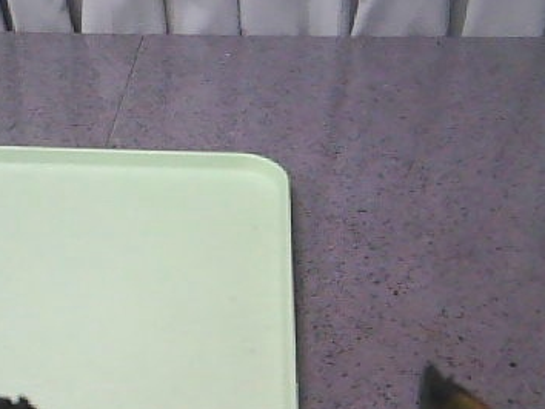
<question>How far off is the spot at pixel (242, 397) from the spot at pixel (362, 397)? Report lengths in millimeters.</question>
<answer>56 mm</answer>
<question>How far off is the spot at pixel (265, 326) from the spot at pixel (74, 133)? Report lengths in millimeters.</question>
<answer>246 mm</answer>
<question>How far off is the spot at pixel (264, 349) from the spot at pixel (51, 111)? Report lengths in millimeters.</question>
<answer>301 mm</answer>
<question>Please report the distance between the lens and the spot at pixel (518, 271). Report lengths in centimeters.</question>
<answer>44 cm</answer>
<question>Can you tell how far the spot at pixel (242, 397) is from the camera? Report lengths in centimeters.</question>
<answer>35 cm</answer>
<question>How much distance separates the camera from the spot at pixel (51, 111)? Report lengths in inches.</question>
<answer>23 in</answer>
